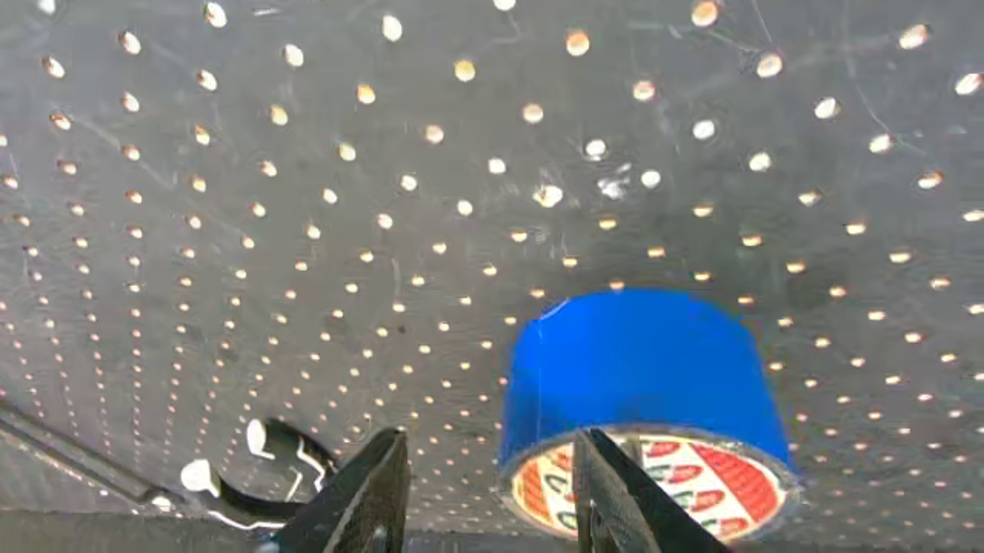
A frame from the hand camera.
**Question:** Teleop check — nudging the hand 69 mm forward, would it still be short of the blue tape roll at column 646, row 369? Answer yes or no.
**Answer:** No.

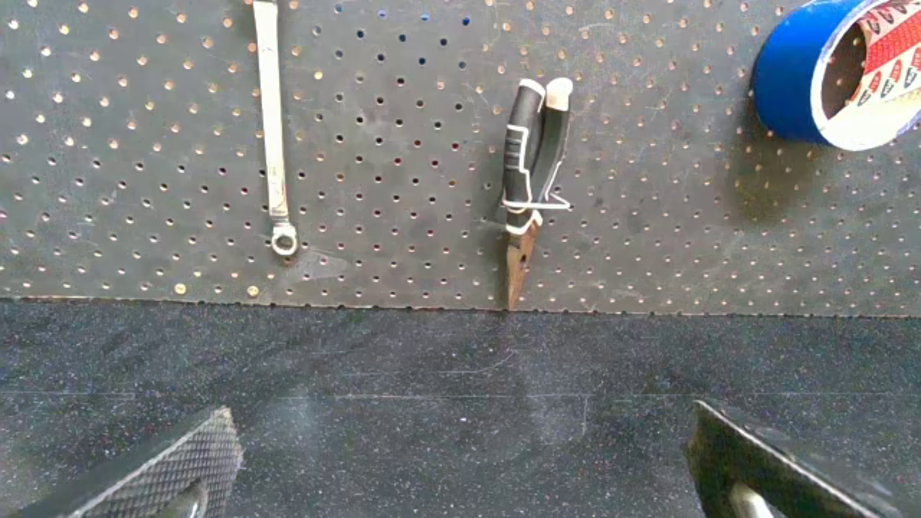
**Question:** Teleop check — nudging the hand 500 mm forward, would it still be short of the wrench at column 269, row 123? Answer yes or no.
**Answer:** No.

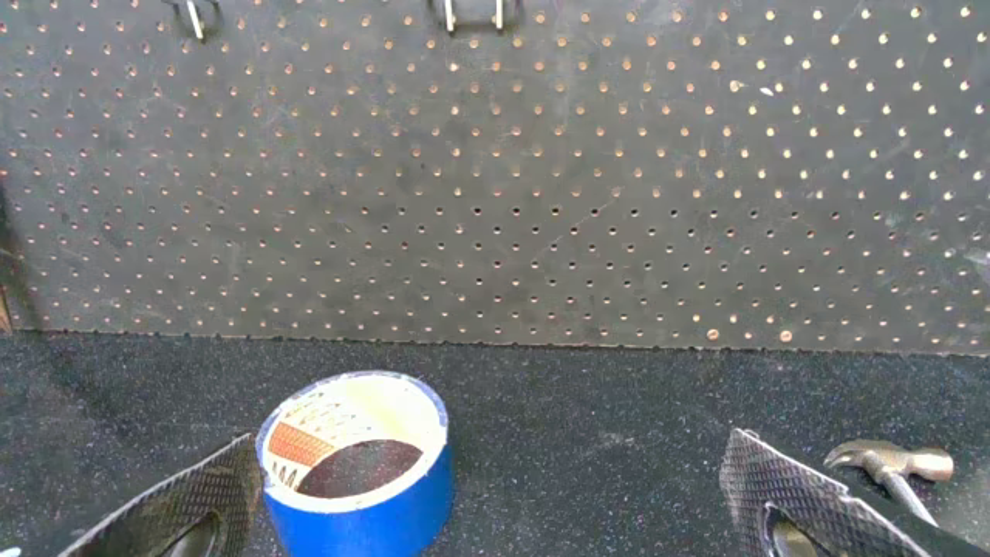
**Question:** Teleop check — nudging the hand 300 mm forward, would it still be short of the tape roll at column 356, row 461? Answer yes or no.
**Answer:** No.

